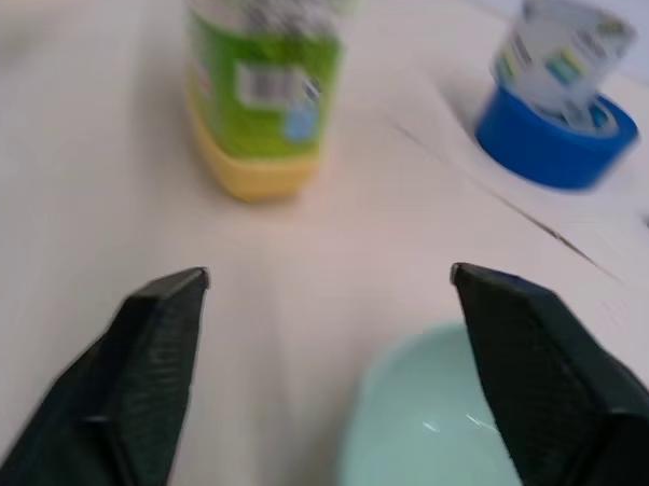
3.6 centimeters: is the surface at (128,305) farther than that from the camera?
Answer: yes
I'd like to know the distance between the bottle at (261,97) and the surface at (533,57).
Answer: Estimated: 23.1 centimeters.
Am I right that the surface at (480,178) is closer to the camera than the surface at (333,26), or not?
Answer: no
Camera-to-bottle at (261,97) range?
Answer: Roughly 19.0 centimeters from the viewpoint.
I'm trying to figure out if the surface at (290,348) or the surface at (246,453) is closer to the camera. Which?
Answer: The surface at (246,453) is nearer the lens.
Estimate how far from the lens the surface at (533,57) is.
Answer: 31.4 centimeters from the camera.
